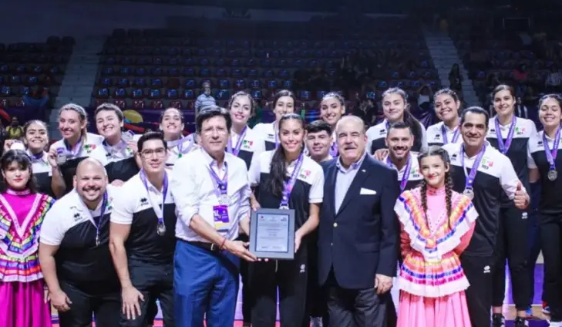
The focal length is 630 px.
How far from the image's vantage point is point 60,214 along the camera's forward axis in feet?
12.3

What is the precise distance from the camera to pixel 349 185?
382 centimetres

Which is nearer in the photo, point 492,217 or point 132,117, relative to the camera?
point 492,217

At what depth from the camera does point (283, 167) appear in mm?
3885

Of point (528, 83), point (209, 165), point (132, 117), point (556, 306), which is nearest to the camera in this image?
point (209, 165)

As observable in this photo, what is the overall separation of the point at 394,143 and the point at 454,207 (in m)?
0.66

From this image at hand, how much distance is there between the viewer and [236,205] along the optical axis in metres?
3.80

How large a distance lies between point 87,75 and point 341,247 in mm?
13592

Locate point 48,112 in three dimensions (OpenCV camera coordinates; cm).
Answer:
(-445, -98, 1214)

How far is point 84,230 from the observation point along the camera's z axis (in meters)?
3.79

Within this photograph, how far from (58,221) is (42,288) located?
1.79 ft

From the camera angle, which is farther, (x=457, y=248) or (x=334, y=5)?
(x=334, y=5)

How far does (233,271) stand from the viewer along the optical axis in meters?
3.78

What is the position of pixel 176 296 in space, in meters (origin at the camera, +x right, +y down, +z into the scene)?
(-0.60, 0.77, 3.68)

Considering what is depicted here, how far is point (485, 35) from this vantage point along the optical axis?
16998mm

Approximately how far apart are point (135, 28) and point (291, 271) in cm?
1565

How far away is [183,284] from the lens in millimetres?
3649

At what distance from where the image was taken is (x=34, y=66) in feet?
50.8

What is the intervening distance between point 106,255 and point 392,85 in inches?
455

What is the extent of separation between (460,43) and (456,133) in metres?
12.8

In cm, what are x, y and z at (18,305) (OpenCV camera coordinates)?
(-162, 87, 392)

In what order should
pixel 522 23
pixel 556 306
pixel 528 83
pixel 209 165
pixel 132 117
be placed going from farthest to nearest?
pixel 522 23 > pixel 528 83 > pixel 132 117 > pixel 556 306 > pixel 209 165

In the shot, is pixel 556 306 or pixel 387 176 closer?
pixel 387 176
